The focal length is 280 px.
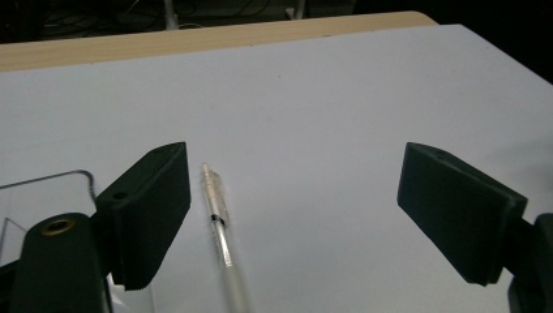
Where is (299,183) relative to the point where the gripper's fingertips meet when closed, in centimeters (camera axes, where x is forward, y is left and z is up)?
(14.7, -1.1, -2.2)

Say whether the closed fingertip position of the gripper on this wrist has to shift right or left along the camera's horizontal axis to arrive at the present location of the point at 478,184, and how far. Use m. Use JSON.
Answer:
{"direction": "right", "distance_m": 0.044}

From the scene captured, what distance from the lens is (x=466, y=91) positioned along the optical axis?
1.240ft

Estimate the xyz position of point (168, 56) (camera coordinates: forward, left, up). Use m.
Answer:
(0.356, 0.136, 0.126)

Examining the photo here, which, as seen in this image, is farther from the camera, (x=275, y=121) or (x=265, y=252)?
(x=275, y=121)

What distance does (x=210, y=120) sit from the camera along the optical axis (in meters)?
0.295

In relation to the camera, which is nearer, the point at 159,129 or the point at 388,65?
the point at 159,129

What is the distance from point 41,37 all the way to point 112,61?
1418 millimetres

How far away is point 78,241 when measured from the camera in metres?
0.060

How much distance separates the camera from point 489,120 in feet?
1.134

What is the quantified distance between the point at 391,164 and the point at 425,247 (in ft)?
0.276

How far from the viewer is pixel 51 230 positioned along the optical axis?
0.064 meters

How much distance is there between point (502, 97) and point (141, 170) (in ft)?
1.524

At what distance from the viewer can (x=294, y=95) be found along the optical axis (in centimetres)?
33.4

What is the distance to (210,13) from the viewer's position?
66.72 inches

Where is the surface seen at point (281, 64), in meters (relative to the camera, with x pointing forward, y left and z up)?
(0.370, -0.006, 0.121)

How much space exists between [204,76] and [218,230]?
0.199m

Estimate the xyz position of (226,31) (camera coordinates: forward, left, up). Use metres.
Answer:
(0.439, 0.078, 0.194)

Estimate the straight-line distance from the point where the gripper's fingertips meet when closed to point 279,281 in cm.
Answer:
12.8

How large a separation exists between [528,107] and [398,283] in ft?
1.089

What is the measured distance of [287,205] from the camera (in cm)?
24.3

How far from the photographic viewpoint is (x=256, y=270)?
0.678ft

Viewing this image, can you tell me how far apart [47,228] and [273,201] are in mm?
188

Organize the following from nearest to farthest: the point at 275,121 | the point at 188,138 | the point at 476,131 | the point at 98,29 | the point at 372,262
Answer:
the point at 372,262, the point at 188,138, the point at 275,121, the point at 476,131, the point at 98,29

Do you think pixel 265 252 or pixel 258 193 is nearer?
pixel 265 252

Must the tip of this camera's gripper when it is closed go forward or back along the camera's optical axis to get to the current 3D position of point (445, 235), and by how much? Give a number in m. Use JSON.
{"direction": "back", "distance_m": 0.026}

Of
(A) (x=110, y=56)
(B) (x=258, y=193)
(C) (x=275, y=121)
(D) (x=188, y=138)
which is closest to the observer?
(B) (x=258, y=193)
